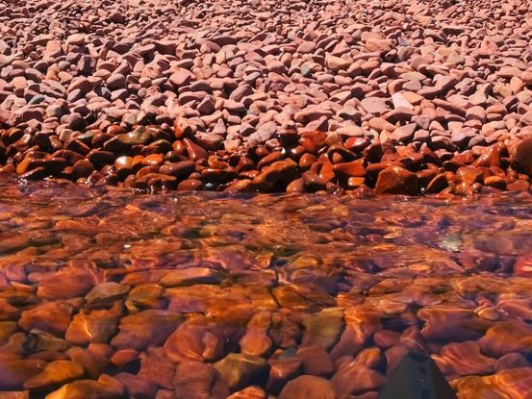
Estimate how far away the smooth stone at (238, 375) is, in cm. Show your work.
Opposite edges: (213, 366), (268, 366)
Physical span ~ 17.7 cm
Apparent span = 268 - 213 = 55 px
Focal length ~ 660 px
Distance = focal length * physical span / apparent span = 660 * 17.7 / 55 = 212.4 cm
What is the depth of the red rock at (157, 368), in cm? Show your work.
Opposite edges: (161, 348), (155, 384)
Physical span ~ 11.8 cm
Apparent span = sqrt((161 - 155)**2 + (384 - 348)**2) = 36 px
Distance = focal length * physical span / apparent span = 660 * 11.8 / 36 = 216.3 cm
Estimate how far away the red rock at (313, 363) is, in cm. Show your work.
Opposite edges: (296, 357), (331, 357)
Physical span ~ 11.2 cm
Apparent span = 331 - 296 = 35 px
Distance = focal length * physical span / apparent span = 660 * 11.2 / 35 = 211.2 cm
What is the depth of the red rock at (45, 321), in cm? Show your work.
Opposite edges: (22, 312), (71, 321)
Physical span ~ 18.2 cm
Apparent span = sqrt((71 - 22)**2 + (321 - 312)**2) = 50 px
Distance = focal length * physical span / apparent span = 660 * 18.2 / 50 = 240.2 cm
